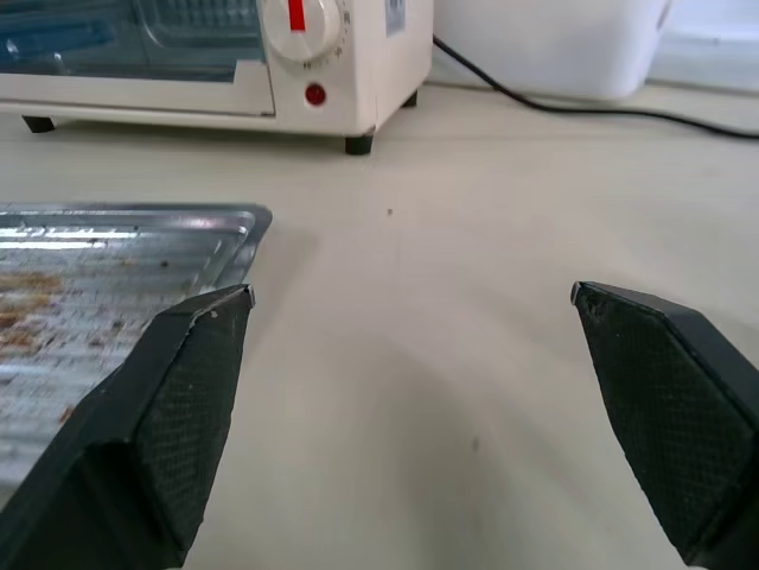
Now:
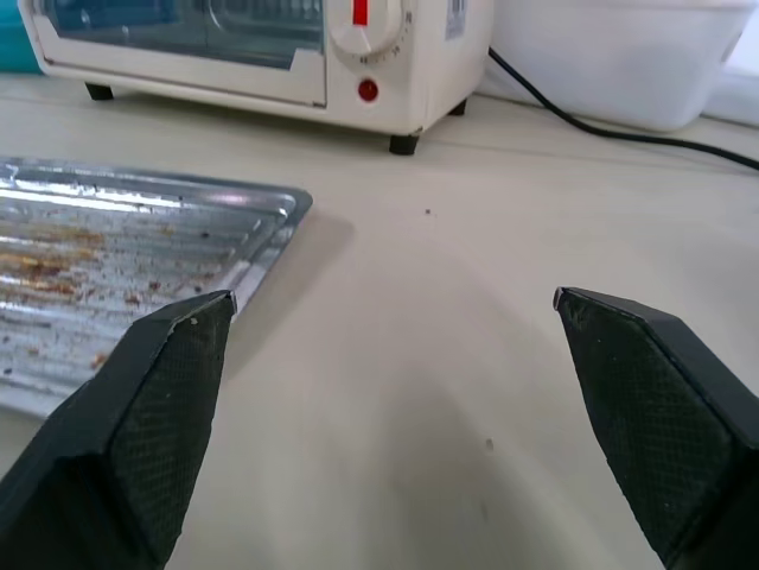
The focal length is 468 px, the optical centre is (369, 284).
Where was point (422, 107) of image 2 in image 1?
[372, 105]
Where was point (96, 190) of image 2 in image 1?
[46, 230]
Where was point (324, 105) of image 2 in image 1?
[273, 114]
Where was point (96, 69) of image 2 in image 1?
[32, 101]
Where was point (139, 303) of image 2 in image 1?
[103, 345]
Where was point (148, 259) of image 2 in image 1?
[109, 297]
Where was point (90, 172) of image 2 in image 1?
[37, 212]
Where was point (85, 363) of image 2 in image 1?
[53, 417]
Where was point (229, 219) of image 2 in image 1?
[189, 244]
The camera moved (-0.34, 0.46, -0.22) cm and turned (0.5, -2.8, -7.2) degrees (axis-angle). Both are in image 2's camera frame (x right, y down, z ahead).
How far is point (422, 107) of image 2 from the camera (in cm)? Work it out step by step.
In image 1: (372, 105)
Lens distortion: small
With the camera's turn undone = (372, 105) rotated by (-0.5, 2.8, 7.2) degrees = (417, 112)
Shift in x = 417 − 422 = -5 px, too small to triangulate
Depth by eye ≈ 28.6 cm
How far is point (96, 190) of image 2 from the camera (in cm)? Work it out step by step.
In image 1: (46, 230)
Lens distortion: small
With the camera's turn undone = (46, 230) rotated by (-0.5, 2.8, 7.2) degrees = (88, 198)
Shift in x = 88 − 96 = -8 px, too small to triangulate
Depth by eye ≈ 23.9 cm
